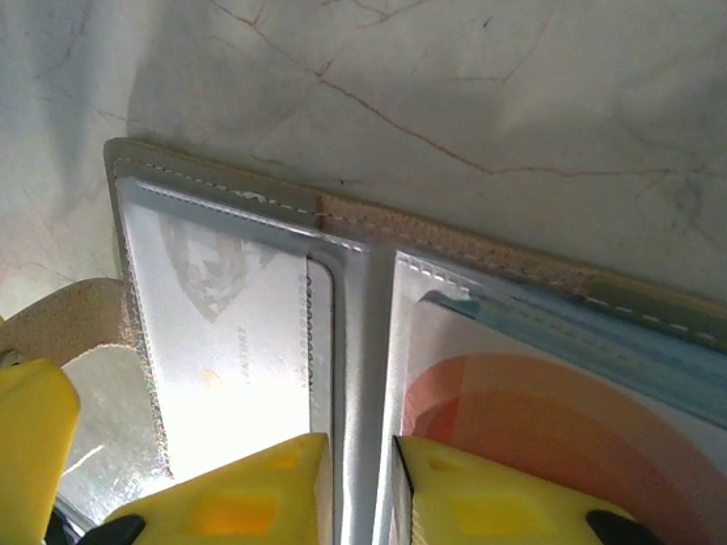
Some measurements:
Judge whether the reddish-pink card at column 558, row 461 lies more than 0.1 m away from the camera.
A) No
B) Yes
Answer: A) No
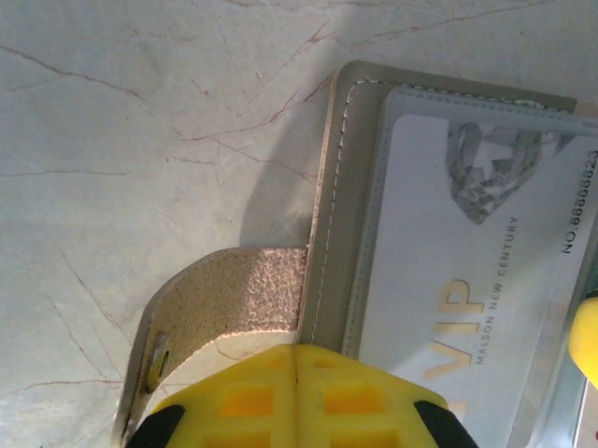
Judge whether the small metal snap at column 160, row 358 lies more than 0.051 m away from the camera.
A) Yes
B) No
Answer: A) Yes
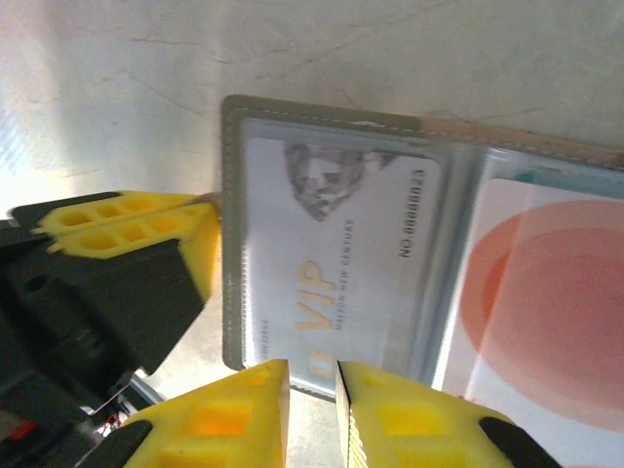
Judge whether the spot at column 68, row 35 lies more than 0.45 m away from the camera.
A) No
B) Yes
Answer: A) No
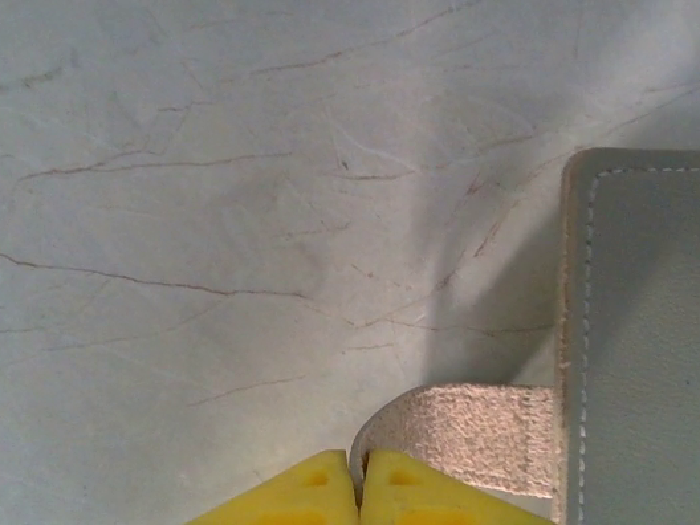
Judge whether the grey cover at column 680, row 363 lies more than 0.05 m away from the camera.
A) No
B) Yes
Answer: B) Yes
